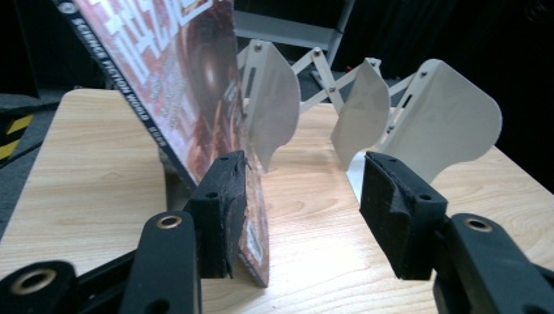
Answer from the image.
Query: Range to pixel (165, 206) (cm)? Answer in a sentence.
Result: Pixel (165, 206) is at a depth of 30.8 cm.
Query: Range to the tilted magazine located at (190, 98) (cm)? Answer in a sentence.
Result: In camera coordinates, the tilted magazine located at (190, 98) has a depth of 19.5 cm.
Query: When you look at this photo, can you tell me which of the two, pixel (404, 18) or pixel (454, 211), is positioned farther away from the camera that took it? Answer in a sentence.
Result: Depth comparison of pixel (404, 18) and pixel (454, 211): the farther is pixel (404, 18).
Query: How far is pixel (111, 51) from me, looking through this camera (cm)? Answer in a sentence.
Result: The photo places pixel (111, 51) at a depth of 11.7 cm.
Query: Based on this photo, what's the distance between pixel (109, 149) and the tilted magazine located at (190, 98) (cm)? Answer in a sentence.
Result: The distance from pixel (109, 149) to the tilted magazine located at (190, 98) is 21.1 cm.
